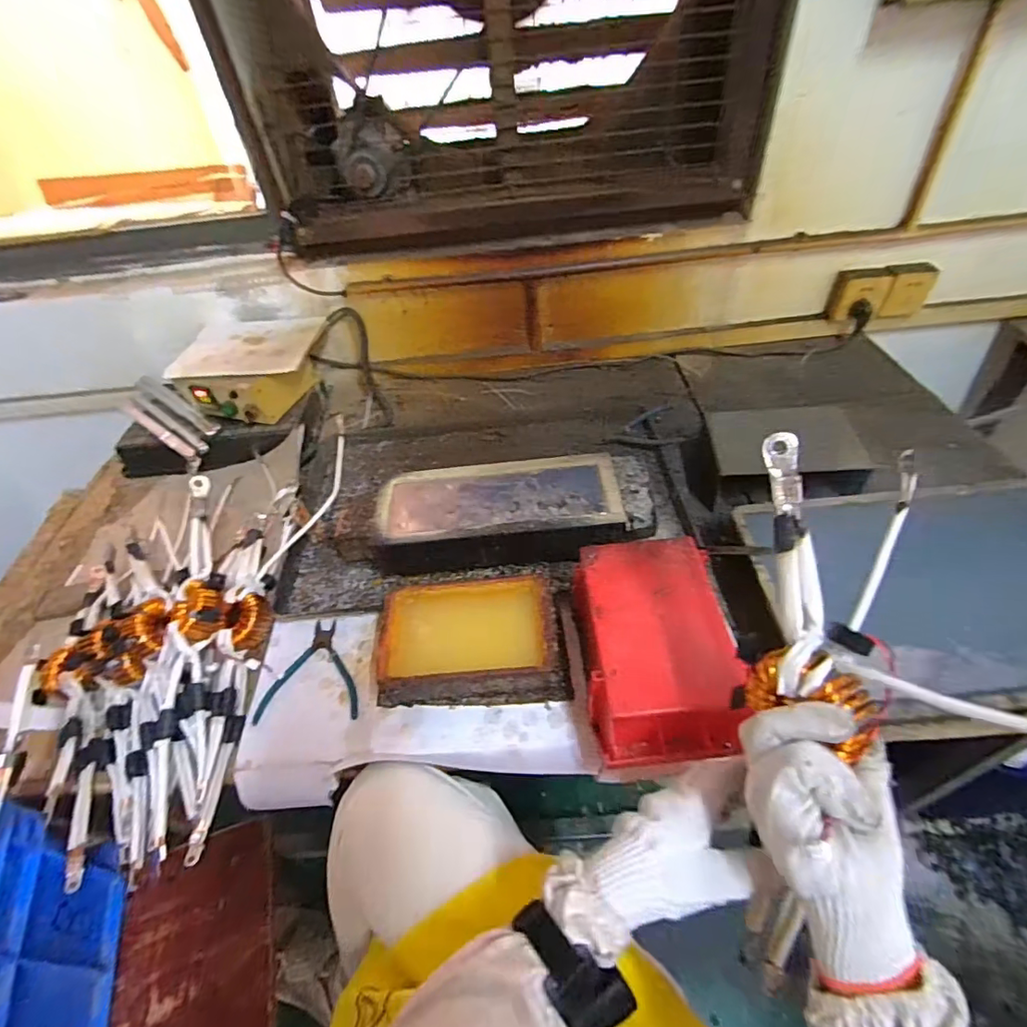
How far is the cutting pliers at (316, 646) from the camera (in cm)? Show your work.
Opposite edges: (251, 713), (359, 712)
True size across the view ≈ 13.5 cm
Apparent size = √((359 − 251)² + (713 − 712)²) = 108 px
Focal length ≈ 520 px
Depth = focal length × true size ÷ apparent size = 520 × 13.5 ÷ 108 = 65.0 cm
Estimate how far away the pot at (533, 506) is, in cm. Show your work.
Opposite edges: (374, 529), (653, 501)
True size across the view ≈ 40.5 cm
Apparent size = √((653 − 374)² + (529 − 501)²) = 280 px
Depth = focal length × true size ÷ apparent size = 520 × 40.5 ÷ 280 = 75.2 cm
